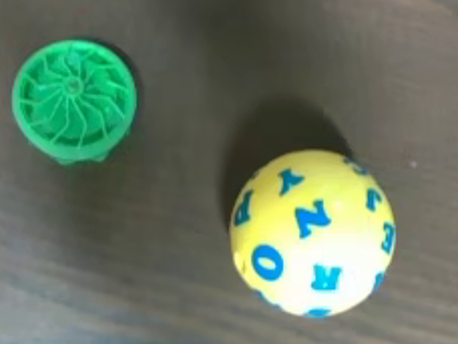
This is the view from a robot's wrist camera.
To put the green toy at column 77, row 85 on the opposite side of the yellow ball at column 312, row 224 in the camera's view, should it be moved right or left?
Right
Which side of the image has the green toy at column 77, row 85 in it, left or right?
Left
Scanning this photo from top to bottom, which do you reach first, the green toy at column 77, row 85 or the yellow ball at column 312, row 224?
The green toy
